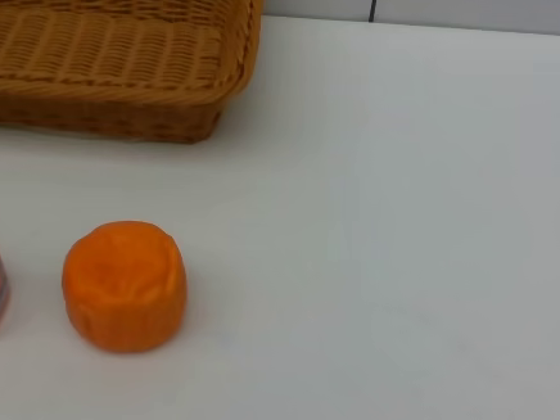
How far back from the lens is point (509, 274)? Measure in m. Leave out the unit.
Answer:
0.473
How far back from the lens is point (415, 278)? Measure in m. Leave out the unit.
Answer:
0.468
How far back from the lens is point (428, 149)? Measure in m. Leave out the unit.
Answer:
0.551
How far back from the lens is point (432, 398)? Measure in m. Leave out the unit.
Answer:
0.411
